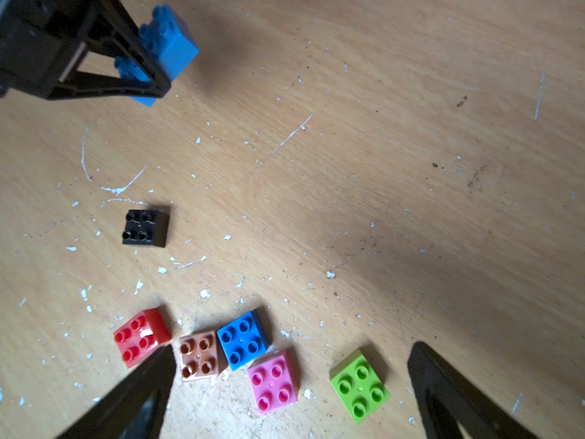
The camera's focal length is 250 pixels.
Prompt: Going by the photo, to move the red brick at column 140, row 337 to where the pink brick at column 274, row 379 is, would you go right or left?
Response: right

Prompt: In the picture, does the brown-orange at column 199, row 355 sit to the left or to the right of the jaws of the gripper?
Response: left

